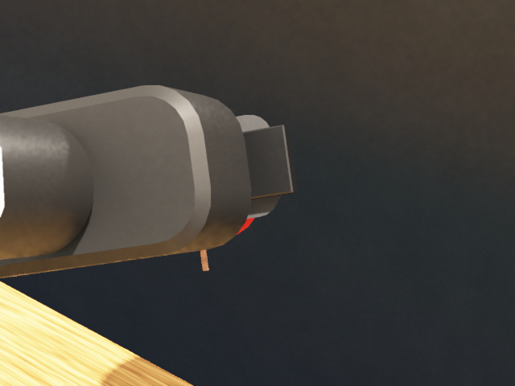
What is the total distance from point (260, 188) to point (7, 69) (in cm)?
69.0

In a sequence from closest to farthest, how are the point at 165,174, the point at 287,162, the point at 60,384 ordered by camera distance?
the point at 165,174 → the point at 287,162 → the point at 60,384

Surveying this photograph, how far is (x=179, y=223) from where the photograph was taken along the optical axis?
1.053 ft

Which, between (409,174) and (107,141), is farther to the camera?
(409,174)

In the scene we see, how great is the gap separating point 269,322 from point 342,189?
0.163 meters

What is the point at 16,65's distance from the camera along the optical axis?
98.8 cm

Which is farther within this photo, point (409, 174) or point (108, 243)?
point (409, 174)

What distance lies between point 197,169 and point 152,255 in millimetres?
30

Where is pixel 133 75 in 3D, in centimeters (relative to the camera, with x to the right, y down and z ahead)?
(-10.0, -9.5, 89.2)

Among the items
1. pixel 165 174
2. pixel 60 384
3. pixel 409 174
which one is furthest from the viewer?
pixel 409 174

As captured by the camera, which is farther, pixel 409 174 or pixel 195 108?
pixel 409 174

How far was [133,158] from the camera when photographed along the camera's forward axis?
0.326 metres

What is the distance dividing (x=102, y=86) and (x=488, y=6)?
37.5 cm

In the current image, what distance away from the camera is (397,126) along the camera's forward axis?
29.15 inches

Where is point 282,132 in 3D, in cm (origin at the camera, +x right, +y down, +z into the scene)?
(0.8, -1.9, 35.4)

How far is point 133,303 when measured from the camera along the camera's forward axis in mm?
1020

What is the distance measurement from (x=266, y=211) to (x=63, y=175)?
7.8 centimetres

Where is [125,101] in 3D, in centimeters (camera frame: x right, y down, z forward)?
(-3.9, -2.7, 32.7)

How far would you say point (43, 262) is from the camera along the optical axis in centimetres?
33.7

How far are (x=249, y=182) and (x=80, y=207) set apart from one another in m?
0.059

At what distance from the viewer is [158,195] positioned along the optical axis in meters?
0.323

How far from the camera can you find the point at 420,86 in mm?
715

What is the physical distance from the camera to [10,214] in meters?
0.287
